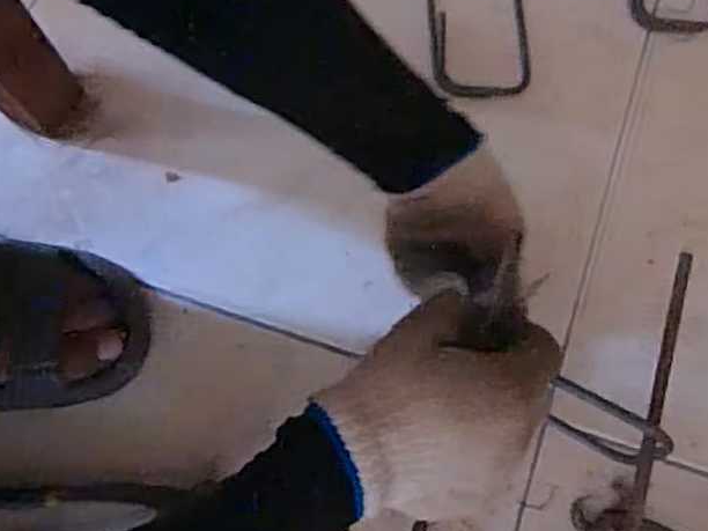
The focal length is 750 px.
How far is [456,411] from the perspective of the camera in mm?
377

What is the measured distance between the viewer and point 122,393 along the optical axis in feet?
1.792

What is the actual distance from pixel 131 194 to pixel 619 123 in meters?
0.395

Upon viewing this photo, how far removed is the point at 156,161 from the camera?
0.603 metres

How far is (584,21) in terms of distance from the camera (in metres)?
0.618

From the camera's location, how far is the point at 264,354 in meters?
0.559

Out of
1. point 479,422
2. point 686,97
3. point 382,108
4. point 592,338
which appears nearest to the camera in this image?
point 479,422

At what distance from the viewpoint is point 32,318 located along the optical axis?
53.0cm

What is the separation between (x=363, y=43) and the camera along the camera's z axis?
16.32 inches

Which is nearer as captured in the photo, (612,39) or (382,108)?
(382,108)

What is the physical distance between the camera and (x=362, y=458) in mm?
371

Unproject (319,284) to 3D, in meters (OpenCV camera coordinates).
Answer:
(-0.023, 0.013, 0.567)

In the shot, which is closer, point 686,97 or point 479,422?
point 479,422

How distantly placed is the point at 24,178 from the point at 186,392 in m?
0.210

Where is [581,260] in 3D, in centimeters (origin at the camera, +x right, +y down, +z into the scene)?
(17.7, -0.4, 56.1)

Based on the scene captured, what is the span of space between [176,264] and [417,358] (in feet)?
0.846

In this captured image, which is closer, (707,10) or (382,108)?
(382,108)

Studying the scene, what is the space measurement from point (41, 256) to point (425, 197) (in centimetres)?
27.3

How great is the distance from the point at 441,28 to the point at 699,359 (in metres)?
0.335

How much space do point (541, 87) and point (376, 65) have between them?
0.744ft

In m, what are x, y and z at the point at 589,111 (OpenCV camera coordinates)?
(0.194, -0.127, 0.591)

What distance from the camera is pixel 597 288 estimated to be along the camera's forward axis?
0.555m

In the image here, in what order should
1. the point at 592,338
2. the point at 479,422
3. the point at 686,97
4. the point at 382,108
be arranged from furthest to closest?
the point at 686,97 > the point at 592,338 > the point at 382,108 > the point at 479,422
